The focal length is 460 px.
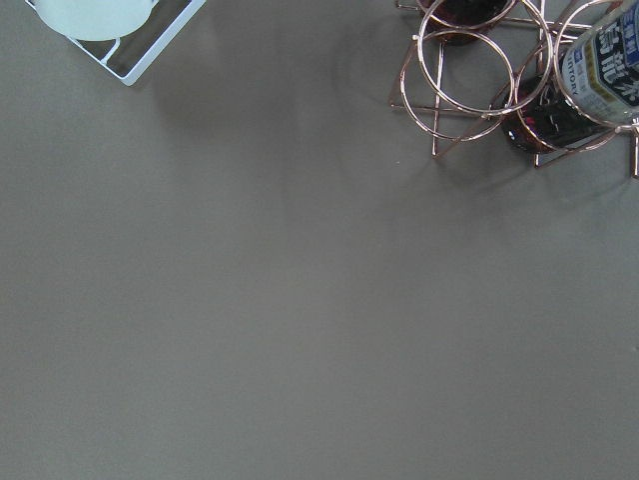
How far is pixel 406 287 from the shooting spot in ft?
1.286

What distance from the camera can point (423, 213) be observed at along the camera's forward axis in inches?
15.67

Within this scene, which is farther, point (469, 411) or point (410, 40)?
point (410, 40)

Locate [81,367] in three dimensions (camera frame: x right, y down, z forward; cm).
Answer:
(-19.7, 10.3, 38.3)

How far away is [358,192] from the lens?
39.9 cm

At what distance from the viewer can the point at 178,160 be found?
0.399 metres

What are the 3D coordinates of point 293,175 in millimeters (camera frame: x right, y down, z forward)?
(-23, -58, 399)

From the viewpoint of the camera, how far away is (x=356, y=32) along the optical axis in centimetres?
41.2

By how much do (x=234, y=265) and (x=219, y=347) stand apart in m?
0.069

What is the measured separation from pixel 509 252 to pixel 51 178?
396mm

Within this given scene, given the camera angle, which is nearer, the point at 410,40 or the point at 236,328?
the point at 236,328

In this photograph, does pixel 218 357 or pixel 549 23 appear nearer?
pixel 218 357

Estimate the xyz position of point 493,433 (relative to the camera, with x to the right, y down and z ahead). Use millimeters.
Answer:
(143, 157, 382)

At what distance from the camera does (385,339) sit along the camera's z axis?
38.8 cm

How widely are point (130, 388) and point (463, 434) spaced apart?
0.277 metres

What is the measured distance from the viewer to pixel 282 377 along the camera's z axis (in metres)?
0.384

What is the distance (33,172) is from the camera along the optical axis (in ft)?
1.302

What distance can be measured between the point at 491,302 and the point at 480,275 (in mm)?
24

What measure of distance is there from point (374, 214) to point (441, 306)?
9.6 cm

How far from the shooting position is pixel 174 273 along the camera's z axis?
39.1cm

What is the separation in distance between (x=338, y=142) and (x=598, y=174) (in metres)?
0.228
